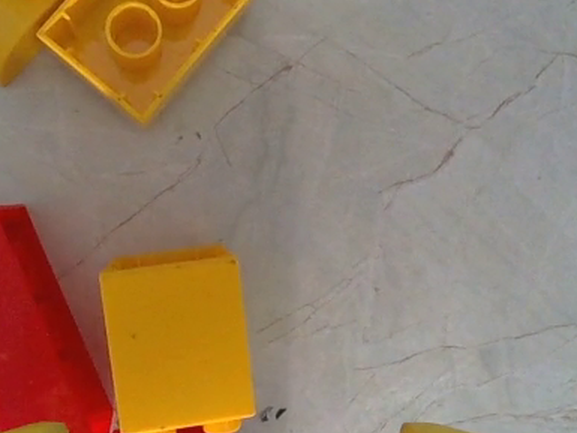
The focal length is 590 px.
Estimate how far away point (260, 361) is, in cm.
16.9
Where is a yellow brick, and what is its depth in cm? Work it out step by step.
Pixel: (176, 340)
Endpoints: (110, 355), (248, 337)
Span in pixels = sqrt((248 - 110)^2 + (355 - 337)^2) = 139 px
True span: about 3.2 cm
Depth = focal length * true span / span in pixels = 590 * 3.2 / 139 = 13.6 cm
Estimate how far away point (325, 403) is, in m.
0.172
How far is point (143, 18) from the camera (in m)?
0.140
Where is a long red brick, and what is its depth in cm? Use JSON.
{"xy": [5, 328], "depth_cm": 13.0}
